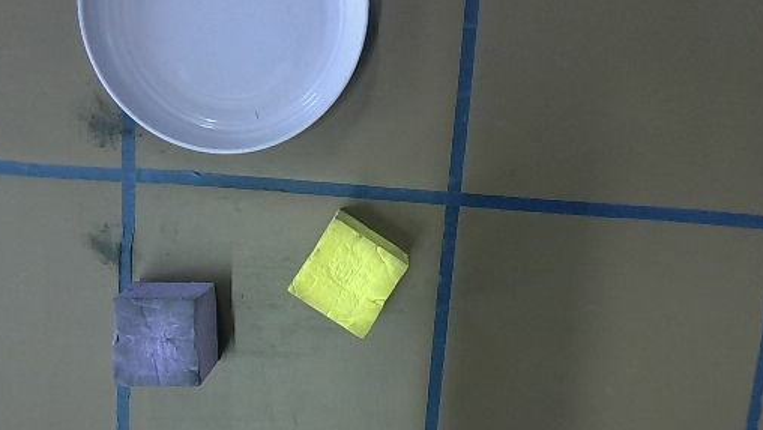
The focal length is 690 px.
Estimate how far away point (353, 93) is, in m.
0.50
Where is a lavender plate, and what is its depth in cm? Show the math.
Pixel: (226, 24)
Opposite edges: (80, 28), (367, 28)
Apparent size = 367 - 80 = 287 px
True size ~ 19.8 cm
Depth = focal length * true size / apparent size = 690 * 19.8 / 287 = 47.6 cm
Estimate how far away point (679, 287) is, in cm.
51.3
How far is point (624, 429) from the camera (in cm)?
53.2
